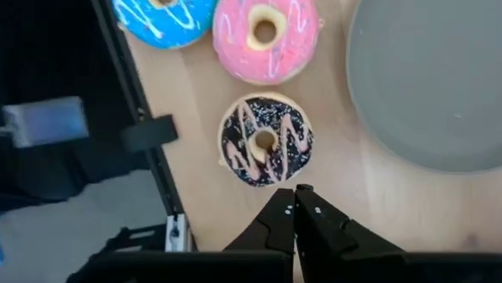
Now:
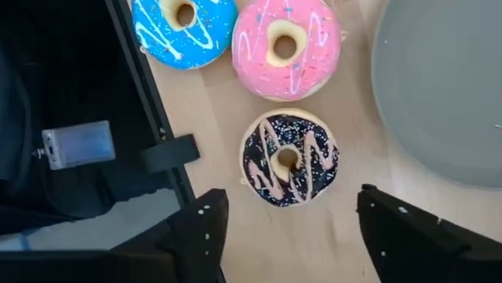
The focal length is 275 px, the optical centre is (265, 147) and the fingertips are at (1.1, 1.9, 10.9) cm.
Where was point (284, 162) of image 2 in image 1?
[261, 144]
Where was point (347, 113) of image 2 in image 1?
[322, 99]
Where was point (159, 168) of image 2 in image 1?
[137, 148]
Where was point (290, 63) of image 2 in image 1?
[270, 48]
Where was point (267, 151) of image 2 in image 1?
[244, 132]
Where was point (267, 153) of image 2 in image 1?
[244, 135]
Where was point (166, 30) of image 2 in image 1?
[146, 8]
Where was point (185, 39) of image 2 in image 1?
[166, 18]
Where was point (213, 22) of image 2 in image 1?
[195, 2]
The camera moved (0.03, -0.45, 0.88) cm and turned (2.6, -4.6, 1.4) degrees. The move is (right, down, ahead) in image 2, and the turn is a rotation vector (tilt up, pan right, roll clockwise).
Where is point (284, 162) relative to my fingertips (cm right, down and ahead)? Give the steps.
Same point in image 1: (261, 144)
Lens distortion: small
With the camera's turn undone = (261, 144) rotated by (-2.6, 4.6, -1.4) degrees = (283, 156)
Parallax in y = 156 − 162 = -6 px, too small to triangulate
Estimated depth ≈ 23.1 cm
Right of the camera = (x − centre x) × depth / focal length = (284 − 265) × 23.1 / 275 = 1.6 cm
Down from the camera = (y − centre y) × depth / focal length = (162 − 147) × 23.1 / 275 = 1.3 cm
Offset = (right, down, depth) − fingertips = (1.6, 1.3, 23.1) − (1.1, 1.9, 10.9) = (0.5, -0.6, 12.2) cm
Between the fingers? no
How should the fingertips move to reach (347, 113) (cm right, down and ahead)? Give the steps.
Same point in image 1: (322, 99)
Lens distortion: small
With the camera's turn undone = (322, 99) rotated by (-2.6, 4.6, -1.4) degrees = (344, 109)
Parallax in y = 109 − 113 = -4 px, too small to triangulate
Estimated depth ≈ 23.4 cm
Right of the camera = (x − centre x) × depth / focal length = (347 − 265) × 23.4 / 275 = 7.0 cm
Down from the camera = (y − centre y) × depth / focal length = (113 − 147) × 23.4 / 275 = -2.9 cm
Offset = (right, down, depth) − fingertips = (7.0, -2.9, 23.4) − (1.1, 1.9, 10.9) = (5.9, -4.8, 12.5) cm
Between the fingers? no
